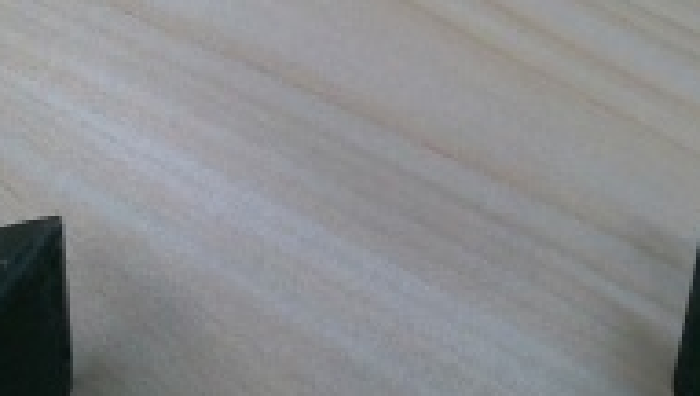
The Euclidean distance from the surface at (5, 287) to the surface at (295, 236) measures 4.8 cm.
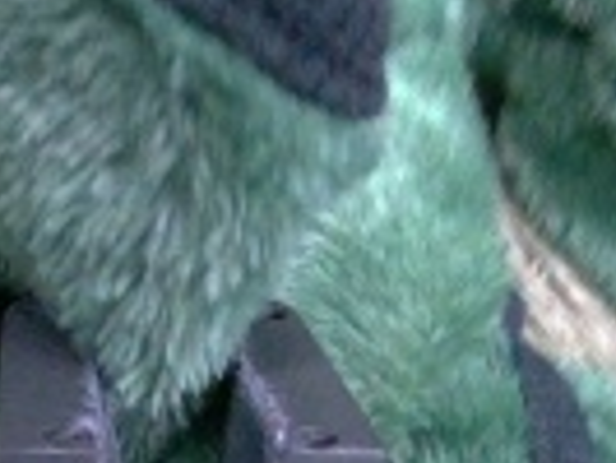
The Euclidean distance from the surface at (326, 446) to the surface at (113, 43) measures 3.9 cm.
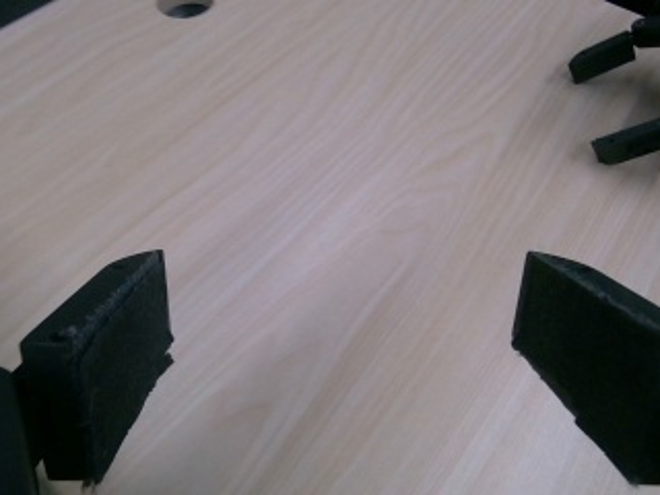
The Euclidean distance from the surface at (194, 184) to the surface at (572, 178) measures 25.4 cm.
